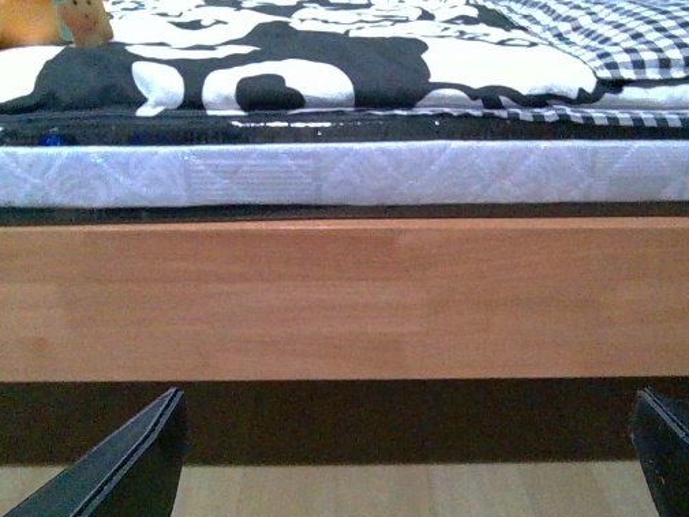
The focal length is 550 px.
depth to the point at (115, 223): 47.7 centimeters
closer to viewer the point at (651, 453) vs the point at (513, 109): The point at (651, 453)
the point at (213, 325) depth: 50.9 centimeters
greater camera distance (the point at (613, 120), the point at (157, 461)): The point at (613, 120)
viewer distance to the point at (513, 495): 69.6 centimeters
